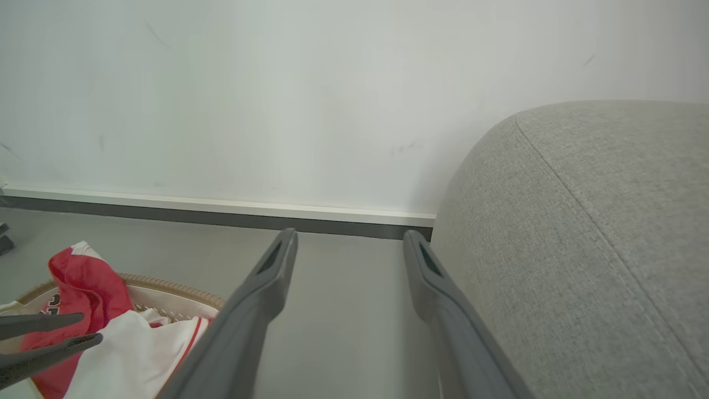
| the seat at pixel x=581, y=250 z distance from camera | 14.0 cm |
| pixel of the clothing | x=83, y=277 |
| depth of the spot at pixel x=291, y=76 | 39.3 cm |
